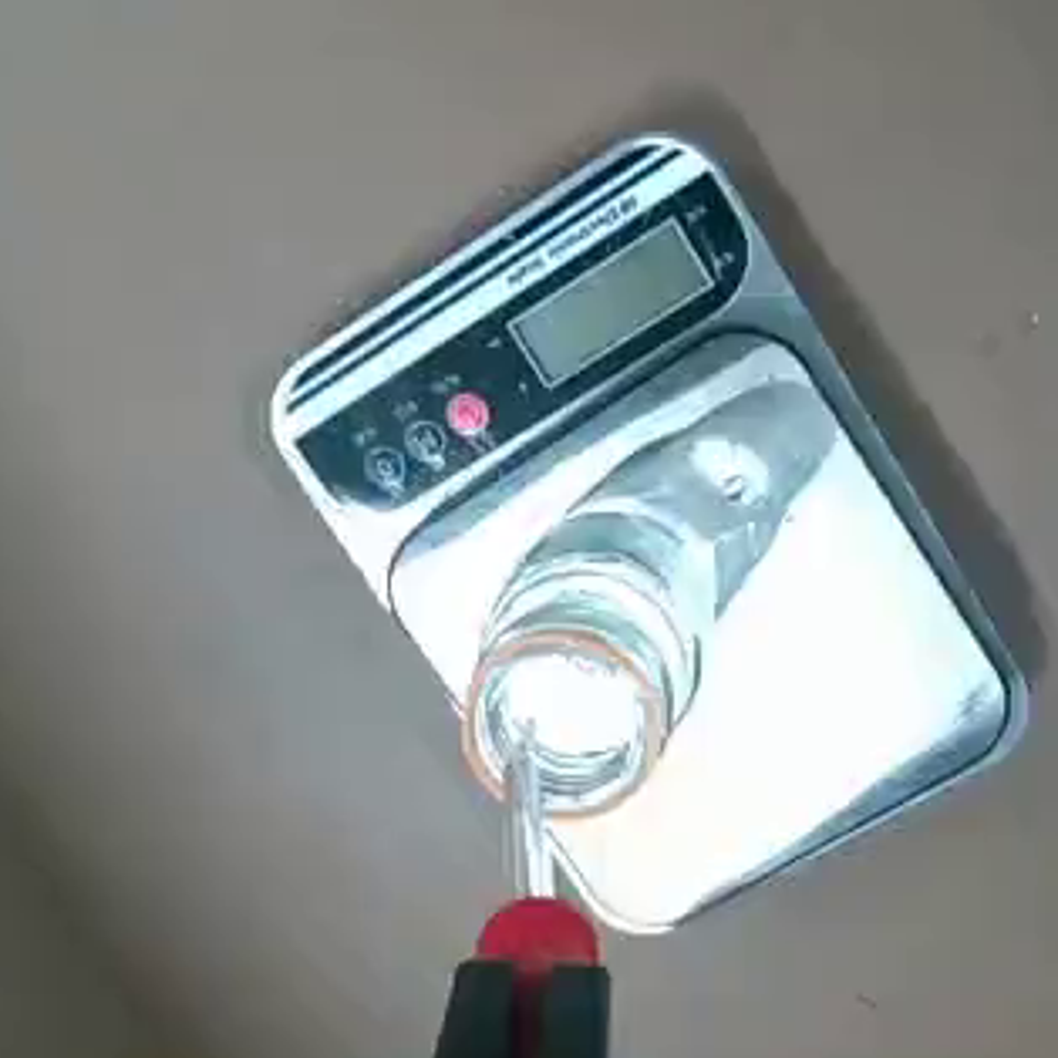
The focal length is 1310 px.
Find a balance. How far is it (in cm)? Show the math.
Position in the image: (611, 385)
Edge pixels: (465, 250), (833, 847)
Size in pixels = √((833 - 465)² + (847 - 250)²) = 701 px
True size ≈ 20.3 cm
Distance from the camera = focal length · true size / size in pixels = 1310 · 20.3 / 701 = 37.9 cm
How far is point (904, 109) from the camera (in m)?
0.36
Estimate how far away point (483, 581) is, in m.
0.37
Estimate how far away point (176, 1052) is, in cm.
45.7
